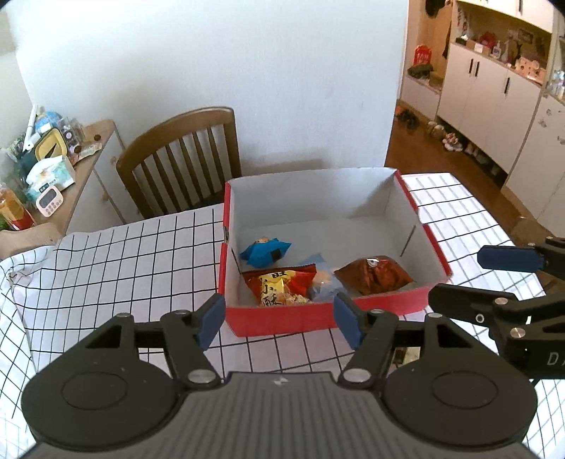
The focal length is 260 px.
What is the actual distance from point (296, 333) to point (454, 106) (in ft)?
8.205

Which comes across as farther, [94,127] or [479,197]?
[479,197]

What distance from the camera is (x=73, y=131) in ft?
2.332

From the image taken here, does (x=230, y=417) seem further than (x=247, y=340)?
No

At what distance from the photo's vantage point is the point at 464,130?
5.909ft

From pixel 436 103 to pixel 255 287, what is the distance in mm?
2657

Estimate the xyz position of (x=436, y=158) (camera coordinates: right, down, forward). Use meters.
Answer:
(1.343, -0.657, 1.911)

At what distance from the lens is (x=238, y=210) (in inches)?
17.10

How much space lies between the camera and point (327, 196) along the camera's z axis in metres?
0.435

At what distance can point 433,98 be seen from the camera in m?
2.029

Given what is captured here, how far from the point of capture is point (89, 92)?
71.1 cm

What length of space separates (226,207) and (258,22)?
2.649 ft

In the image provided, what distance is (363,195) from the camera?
436 mm

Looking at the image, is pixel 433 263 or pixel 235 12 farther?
pixel 235 12

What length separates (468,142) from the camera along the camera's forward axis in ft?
6.217

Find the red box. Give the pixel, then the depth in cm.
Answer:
(317, 319), 30.4 cm

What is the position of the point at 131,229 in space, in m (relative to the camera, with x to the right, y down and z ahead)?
(-0.308, -0.011, 0.489)

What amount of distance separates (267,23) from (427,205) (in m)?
0.822
